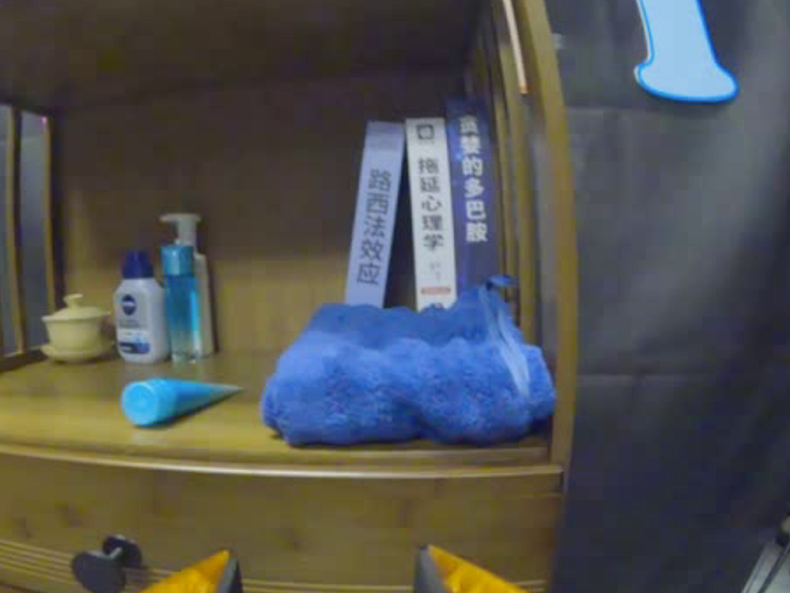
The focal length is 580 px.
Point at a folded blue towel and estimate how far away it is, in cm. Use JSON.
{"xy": [410, 373], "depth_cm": 30.7}
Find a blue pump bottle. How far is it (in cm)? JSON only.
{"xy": [183, 292], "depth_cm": 61.5}
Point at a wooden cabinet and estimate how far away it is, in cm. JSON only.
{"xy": [236, 511], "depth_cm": 31.9}
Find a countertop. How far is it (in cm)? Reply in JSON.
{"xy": [58, 409], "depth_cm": 42.1}
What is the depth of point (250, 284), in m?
0.681
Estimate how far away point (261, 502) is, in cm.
31.6
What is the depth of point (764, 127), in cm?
59.2
